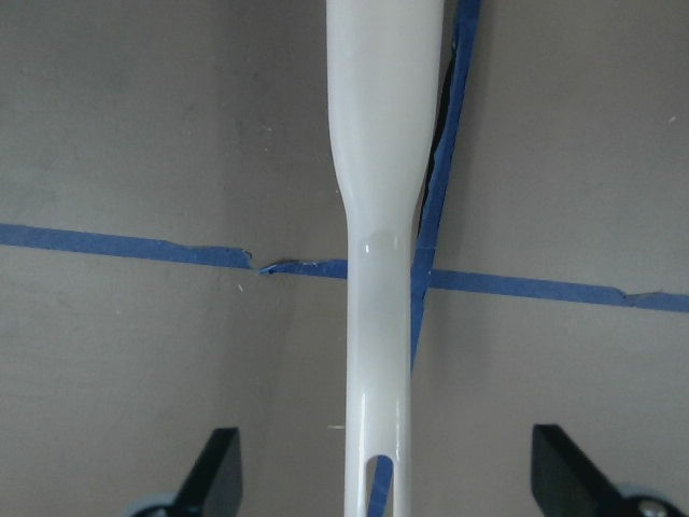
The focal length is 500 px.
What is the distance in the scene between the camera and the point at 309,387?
0.261m

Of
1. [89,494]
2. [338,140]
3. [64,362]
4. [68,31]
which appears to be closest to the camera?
[338,140]

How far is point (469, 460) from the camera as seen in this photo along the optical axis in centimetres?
28.2

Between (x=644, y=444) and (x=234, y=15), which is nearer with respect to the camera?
(x=234, y=15)

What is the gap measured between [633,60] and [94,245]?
0.848 feet

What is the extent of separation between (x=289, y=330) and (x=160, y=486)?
0.389 ft

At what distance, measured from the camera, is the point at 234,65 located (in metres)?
0.211

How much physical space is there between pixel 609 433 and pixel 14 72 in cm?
34.7

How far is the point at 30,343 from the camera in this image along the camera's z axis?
0.243 meters

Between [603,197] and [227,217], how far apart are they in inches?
7.06

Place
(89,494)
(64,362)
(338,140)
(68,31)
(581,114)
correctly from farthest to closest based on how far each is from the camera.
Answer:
(89,494)
(64,362)
(581,114)
(68,31)
(338,140)

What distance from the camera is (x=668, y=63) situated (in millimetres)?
222

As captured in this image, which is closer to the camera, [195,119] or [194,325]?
[195,119]

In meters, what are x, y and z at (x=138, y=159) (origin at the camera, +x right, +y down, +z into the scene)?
(-0.094, -0.042, 0.221)

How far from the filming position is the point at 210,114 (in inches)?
8.53

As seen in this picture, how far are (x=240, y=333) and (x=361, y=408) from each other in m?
0.096

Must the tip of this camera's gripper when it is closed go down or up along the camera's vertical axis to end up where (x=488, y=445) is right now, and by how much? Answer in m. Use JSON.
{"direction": "down", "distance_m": 0.047}

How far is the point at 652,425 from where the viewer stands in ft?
0.930

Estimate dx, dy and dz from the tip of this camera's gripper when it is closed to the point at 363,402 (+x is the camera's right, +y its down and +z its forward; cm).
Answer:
(-0.6, -0.8, 1.5)

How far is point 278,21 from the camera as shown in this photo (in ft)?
0.680

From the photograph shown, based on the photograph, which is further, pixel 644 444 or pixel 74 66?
pixel 644 444

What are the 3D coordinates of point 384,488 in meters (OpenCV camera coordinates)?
(0.019, 0.133, 0.284)

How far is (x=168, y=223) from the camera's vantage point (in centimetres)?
23.0

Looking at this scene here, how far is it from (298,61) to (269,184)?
0.179 feet

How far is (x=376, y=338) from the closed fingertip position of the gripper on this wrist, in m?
0.034

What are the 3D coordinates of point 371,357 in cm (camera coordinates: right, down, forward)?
(0.7, 3.6, 17.5)

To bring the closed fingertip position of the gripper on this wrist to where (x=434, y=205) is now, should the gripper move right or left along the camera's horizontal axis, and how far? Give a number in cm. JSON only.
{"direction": "right", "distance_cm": 2.8}
